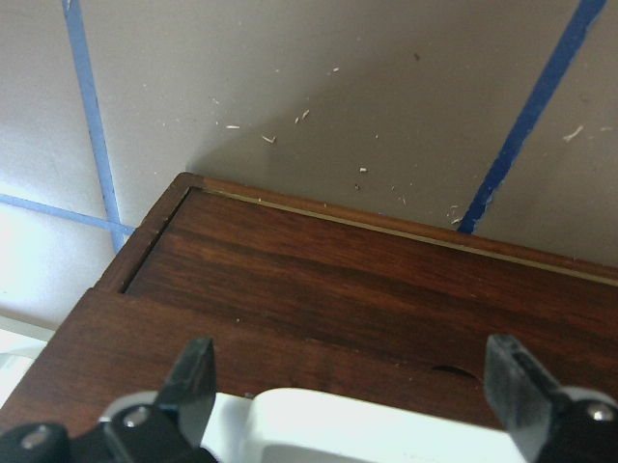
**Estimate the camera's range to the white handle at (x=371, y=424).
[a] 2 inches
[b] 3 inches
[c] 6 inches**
[c]

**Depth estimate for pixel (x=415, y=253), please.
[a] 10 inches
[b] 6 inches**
[a]

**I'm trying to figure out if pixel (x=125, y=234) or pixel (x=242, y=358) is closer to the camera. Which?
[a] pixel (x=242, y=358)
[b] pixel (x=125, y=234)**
[a]

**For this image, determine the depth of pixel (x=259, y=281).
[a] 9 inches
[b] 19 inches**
[a]

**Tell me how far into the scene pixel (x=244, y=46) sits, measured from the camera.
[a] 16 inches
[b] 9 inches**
[b]

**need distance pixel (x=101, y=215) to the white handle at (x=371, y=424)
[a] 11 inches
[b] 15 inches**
[a]

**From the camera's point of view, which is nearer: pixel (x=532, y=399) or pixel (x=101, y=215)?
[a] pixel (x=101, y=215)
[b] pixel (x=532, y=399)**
[b]

